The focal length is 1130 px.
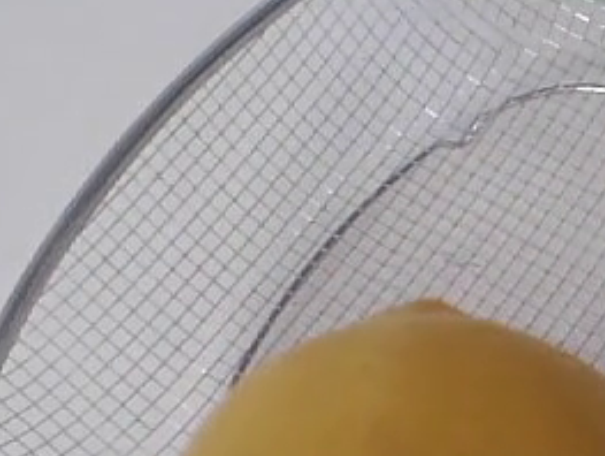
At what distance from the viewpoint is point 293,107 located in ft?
1.299

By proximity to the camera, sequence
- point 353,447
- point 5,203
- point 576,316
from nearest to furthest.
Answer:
point 353,447 → point 576,316 → point 5,203

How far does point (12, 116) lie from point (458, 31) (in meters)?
0.217

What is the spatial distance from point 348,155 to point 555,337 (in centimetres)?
10.4

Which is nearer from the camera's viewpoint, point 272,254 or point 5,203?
point 272,254

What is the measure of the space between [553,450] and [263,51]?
299 millimetres

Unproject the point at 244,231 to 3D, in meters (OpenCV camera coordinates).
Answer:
(-0.020, 0.001, 0.394)

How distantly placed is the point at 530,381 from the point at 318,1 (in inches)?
11.62

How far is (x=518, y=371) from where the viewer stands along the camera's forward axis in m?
0.105

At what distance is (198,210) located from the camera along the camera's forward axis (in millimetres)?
389

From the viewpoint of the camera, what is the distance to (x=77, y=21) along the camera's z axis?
1.762ft

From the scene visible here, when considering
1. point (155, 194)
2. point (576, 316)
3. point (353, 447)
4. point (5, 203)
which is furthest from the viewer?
point (5, 203)

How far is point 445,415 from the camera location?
100 mm

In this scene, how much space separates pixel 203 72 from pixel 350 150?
6.0 cm

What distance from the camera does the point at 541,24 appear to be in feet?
1.276

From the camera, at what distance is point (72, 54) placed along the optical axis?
52.4 centimetres

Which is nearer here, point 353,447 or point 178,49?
point 353,447

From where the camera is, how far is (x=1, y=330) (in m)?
0.345

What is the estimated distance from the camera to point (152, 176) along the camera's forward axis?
380mm

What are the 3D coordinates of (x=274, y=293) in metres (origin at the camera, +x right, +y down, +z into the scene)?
(-0.009, 0.023, 0.389)

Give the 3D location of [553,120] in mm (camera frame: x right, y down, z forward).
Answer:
(86, -37, 386)

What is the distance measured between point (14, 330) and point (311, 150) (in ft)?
0.388

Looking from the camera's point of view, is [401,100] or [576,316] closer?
[576,316]
